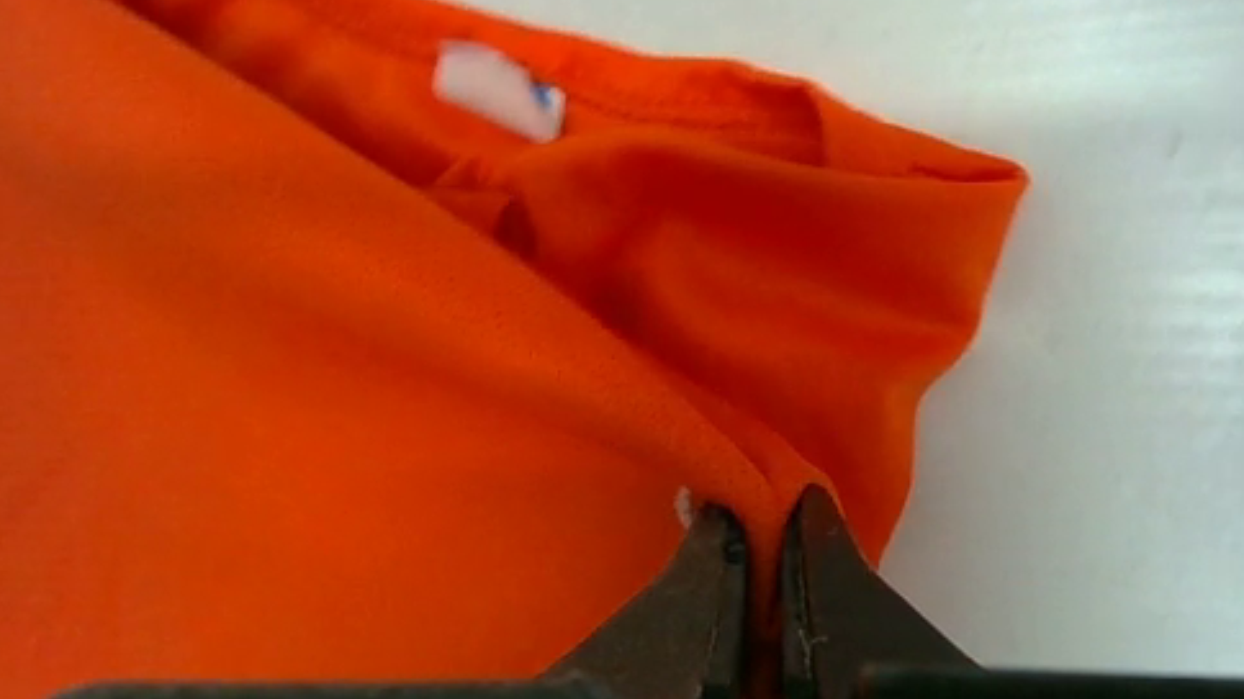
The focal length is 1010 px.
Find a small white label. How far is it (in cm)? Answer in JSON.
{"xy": [494, 88], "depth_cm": 19.4}
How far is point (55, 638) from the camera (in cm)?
19.6
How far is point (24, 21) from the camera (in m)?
0.18
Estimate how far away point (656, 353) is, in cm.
17.3
